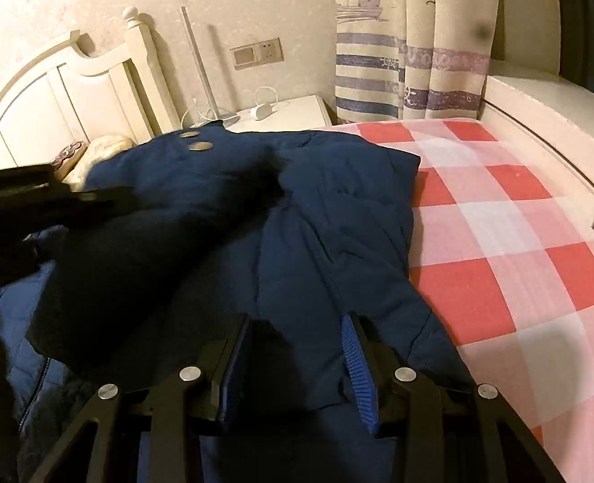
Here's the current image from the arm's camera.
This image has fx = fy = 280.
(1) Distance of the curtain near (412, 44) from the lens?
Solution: 25.6 centimeters
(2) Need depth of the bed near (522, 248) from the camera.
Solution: 14.3 centimeters
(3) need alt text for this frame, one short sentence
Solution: Black grippers over a navy padded jacket spread on a bed with a red and white checked cover.
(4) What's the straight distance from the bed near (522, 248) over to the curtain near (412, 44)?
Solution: 26.9 centimeters
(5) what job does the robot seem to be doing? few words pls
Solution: Probably folding or arranging a jacket
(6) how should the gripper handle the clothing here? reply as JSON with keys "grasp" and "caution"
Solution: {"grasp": "pinch a fold or edge of the fabric between the jaws", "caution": "avoid snagging the zipper or the lining"}
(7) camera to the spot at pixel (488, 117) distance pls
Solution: 26.9 centimeters
